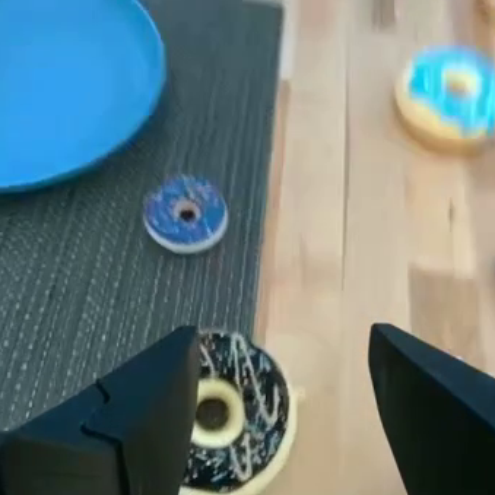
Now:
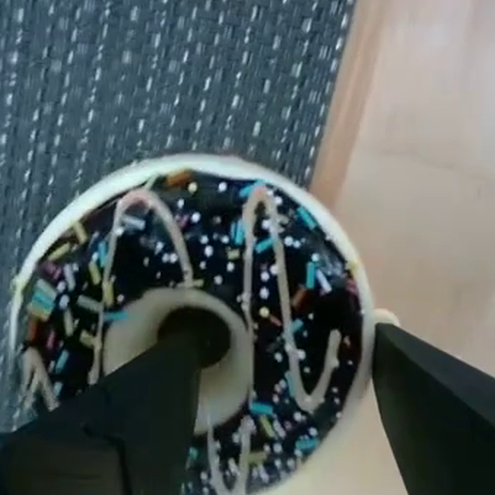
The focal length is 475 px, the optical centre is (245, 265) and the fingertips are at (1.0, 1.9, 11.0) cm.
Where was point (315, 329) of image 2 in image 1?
[267, 385]
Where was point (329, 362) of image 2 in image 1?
[276, 400]
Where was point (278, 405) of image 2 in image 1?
[258, 424]
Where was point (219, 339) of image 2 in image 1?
[223, 414]
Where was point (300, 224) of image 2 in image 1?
[252, 346]
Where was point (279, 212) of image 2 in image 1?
[245, 343]
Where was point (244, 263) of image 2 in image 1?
[235, 361]
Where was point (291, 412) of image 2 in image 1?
[264, 427]
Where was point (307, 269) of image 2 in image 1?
[259, 361]
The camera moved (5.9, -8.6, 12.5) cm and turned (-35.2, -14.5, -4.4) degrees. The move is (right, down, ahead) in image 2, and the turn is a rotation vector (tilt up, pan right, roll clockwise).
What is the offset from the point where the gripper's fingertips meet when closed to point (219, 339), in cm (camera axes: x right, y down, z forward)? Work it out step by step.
Same point in image 1: (223, 414)
Lens distortion: small
Corrected for the turn = (223, 414) rotated by (35.2, 14.5, 4.4) degrees = (349, 114)
Shift in y = 114 - 339 = -225 px
Pixels from centre = 114 - 265 = -151 px
Depth = (focal length × move down - pixels from centre × move ahead) / shift = (475 × (-8.6) - (-151) × 12.5) / (-225) = (-4085 - (-1887.5)) / (-225) = -2197.5 / (-225) = 9.8 cm
Right of the camera = (x - centre x) × depth / focal length = (219 - 245) × 9.8 / 475 = -0.5 cm
Down from the camera = (y - centre y) × depth / focal length = (339 - 265) × 9.8 / 475 = 1.5 cm
Offset = (right, down, depth) - fingertips = (-0.5, 1.5, 9.8) - (1.0, 1.9, 11.0) = (-1.5, -0.4, -1.2) cm
If I closed now, would that point be between the fingertips? yes
